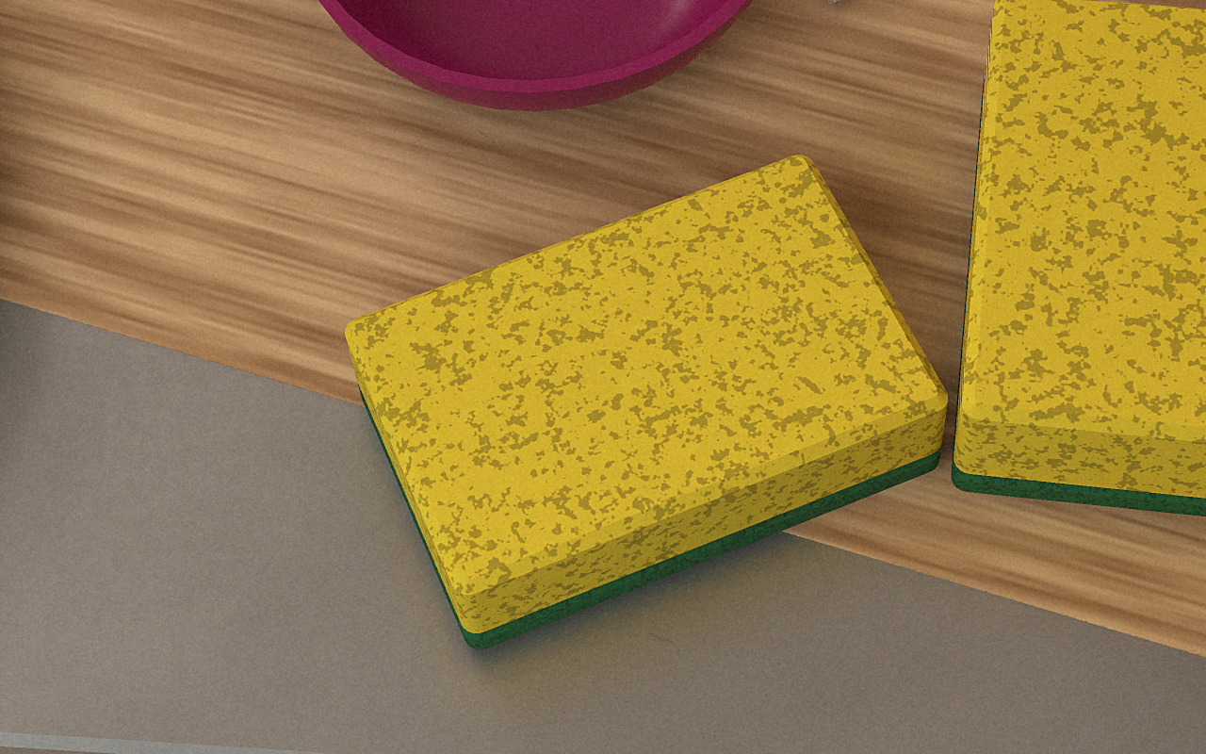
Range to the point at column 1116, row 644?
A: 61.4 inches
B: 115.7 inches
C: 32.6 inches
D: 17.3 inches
D
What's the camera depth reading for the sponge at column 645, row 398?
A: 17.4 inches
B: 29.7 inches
A
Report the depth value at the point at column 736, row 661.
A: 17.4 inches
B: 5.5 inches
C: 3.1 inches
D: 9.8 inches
A
